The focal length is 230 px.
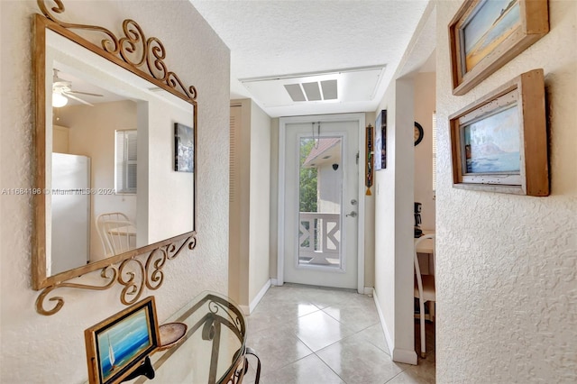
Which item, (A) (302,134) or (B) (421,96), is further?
(A) (302,134)

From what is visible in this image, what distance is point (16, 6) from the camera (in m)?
0.56

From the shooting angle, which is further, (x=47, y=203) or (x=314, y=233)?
(x=314, y=233)

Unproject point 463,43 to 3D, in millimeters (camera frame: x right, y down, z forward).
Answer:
(576, -487, 766)

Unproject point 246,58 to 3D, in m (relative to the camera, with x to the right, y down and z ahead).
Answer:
(-0.30, -0.95, 1.66)

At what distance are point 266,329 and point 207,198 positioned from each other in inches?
57.0

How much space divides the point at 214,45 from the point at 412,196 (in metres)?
1.70

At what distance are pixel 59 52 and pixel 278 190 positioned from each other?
2495mm

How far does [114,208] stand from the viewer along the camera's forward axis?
2.73 ft

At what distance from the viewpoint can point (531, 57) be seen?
1.76 feet

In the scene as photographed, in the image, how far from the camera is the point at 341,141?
2.96 metres

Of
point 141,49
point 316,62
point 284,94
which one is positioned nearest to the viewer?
point 141,49

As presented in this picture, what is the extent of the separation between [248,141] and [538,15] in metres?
2.13

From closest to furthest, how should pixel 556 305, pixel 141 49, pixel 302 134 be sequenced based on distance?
pixel 556 305
pixel 141 49
pixel 302 134

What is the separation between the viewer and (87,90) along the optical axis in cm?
73

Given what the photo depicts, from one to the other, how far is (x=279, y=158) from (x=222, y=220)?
1.63 meters

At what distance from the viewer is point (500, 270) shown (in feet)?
2.10

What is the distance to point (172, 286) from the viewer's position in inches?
42.7

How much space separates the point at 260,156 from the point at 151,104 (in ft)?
5.69

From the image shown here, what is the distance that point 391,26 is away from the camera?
133cm

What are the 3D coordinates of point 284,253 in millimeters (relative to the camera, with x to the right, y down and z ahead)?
(-54, 824, 3111)

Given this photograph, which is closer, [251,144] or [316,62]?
[316,62]

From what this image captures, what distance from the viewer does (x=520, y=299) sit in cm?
57
